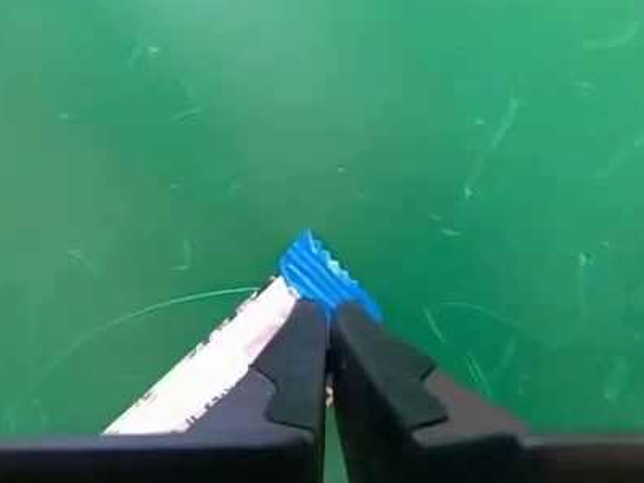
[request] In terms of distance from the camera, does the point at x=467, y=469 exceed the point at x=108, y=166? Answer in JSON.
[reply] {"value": false}
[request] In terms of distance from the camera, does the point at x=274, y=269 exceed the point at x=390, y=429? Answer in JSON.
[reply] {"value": true}
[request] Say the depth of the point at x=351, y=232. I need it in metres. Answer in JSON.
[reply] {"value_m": 0.111}
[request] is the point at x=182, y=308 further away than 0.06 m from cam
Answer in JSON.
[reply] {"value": true}
